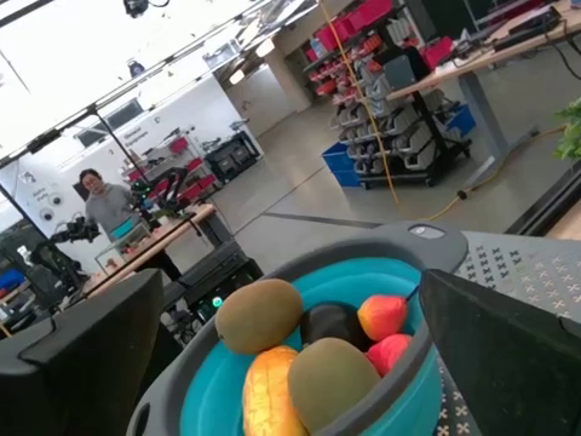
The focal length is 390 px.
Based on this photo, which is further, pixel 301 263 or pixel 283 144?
pixel 283 144

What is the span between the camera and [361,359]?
8.94 inches

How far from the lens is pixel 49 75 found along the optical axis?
3975mm

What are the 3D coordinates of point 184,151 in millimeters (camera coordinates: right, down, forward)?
(-1326, -823, 4809)

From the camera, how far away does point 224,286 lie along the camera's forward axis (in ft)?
8.036

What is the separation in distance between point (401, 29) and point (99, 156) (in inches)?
130.10

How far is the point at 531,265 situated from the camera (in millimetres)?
306

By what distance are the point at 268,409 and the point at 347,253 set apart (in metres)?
0.135

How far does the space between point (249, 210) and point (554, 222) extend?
178.46 inches

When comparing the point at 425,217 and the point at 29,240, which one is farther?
the point at 29,240

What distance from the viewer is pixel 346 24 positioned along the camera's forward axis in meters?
2.868

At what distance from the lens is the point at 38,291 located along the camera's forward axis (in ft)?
9.024

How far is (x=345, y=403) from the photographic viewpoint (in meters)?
0.207

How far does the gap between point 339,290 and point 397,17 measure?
3.054 metres

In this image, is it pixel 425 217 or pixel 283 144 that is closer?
pixel 425 217

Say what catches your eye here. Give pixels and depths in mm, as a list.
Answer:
- fruit (310, 353): 229 mm

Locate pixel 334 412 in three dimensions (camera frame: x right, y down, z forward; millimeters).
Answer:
(23, 102, 207)

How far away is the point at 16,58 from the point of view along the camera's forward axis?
3808 mm
